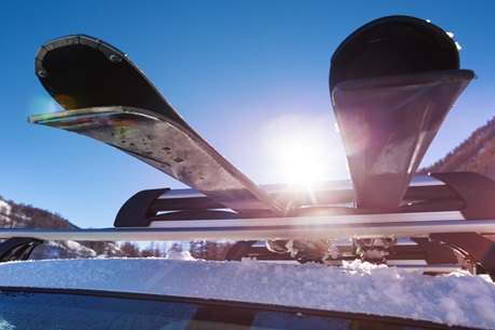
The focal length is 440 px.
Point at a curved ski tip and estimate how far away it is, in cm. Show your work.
Pixel: (393, 50)
Opposite edges: (330, 60), (454, 41)
Size in pixels = sqrt((454 - 330)^2 + (60 - 41)^2) = 125 px
Physical size: about 13.4 cm
Distance = focal length * physical size / size in pixels = 440 * 13.4 / 125 = 47.2 cm
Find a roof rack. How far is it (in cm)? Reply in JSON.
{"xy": [325, 215], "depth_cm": 80.7}
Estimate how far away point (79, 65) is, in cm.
59.2
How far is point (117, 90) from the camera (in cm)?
61.0
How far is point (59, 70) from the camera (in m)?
0.60
